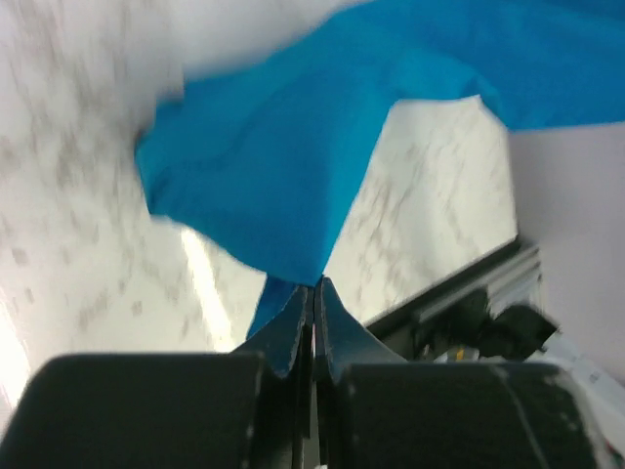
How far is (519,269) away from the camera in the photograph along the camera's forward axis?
0.768 m

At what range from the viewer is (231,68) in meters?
0.406

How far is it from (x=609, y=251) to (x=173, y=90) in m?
0.782

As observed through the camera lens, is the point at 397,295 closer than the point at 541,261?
Yes

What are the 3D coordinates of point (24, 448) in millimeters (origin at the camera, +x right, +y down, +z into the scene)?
(-23, 16, 29)

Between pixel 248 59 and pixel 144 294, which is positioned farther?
pixel 248 59

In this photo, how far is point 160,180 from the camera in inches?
12.95

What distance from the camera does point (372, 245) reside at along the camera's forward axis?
1.768 feet

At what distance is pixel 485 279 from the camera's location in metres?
0.701

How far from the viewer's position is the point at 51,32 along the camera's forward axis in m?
0.318

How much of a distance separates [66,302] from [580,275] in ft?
2.827

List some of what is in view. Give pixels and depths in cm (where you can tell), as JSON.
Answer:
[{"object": "blue t-shirt", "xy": [294, 166]}, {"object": "marble table", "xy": [78, 234], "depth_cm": 33.8}]

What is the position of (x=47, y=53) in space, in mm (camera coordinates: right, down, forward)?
(-227, -154, 318)

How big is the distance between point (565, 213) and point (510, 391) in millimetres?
857

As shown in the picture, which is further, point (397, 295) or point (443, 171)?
point (443, 171)

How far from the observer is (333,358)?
74 mm

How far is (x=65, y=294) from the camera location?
33.5 centimetres

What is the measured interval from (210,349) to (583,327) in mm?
769
